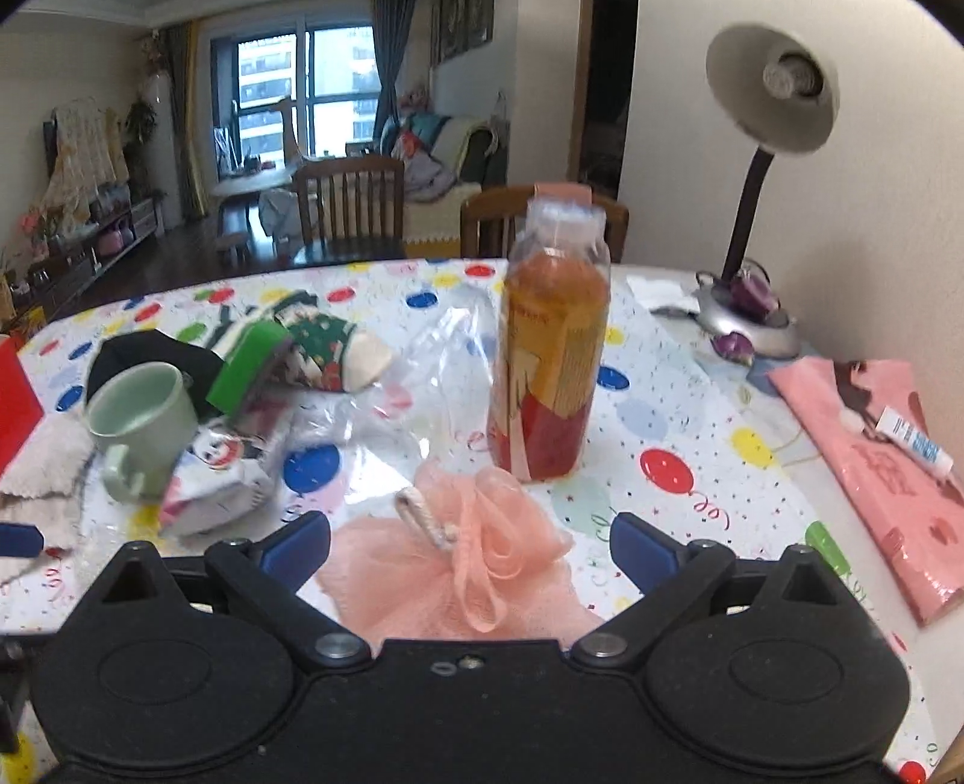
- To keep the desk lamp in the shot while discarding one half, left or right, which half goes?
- Left.
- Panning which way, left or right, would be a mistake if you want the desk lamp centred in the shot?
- Left.
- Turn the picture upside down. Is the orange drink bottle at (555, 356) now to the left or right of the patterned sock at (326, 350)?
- Left.
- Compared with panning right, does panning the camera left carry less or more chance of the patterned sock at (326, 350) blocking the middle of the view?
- More.
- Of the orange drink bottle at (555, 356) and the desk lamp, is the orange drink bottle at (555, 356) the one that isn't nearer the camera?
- No.
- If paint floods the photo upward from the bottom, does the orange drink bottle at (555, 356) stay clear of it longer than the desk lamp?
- No.
